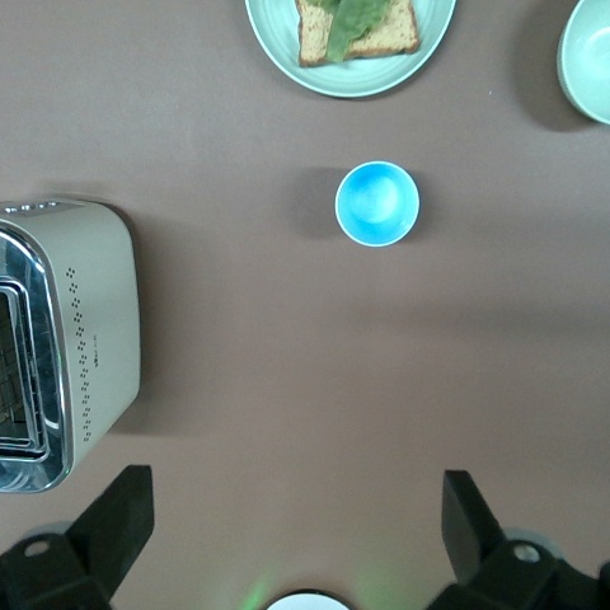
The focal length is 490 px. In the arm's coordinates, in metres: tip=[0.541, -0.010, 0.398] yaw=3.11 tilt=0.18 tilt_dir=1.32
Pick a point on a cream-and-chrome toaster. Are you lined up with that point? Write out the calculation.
Cream-and-chrome toaster: pixel (33, 278)
Where the gripper would land: (333, 272)
Gap right in the picture ≈ -0.228 m
Gap up in the picture ≈ 0.033 m
Picture right, in the arm's axes = (cos(yaw), sin(yaw)) = (cos(3.11), sin(3.11)) = (-1.000, 0.032)
Picture up, in the arm's axes = (-sin(yaw), cos(yaw)) = (-0.032, -1.000)
Move = gap right · picture right + gap up · picture up = -0.228 · (-1.000, 0.032) + 0.033 · (-0.032, -1.000) = (0.227, -0.040) m
New position = tip + move = (0.541, -0.010) + (0.227, -0.040) = (0.768, -0.050) m
Distance to move = √(0.227² + (-0.040)²) = 0.230 m
Lined up (within 0.02 m)? 0.230 ≥ 0.02, so no
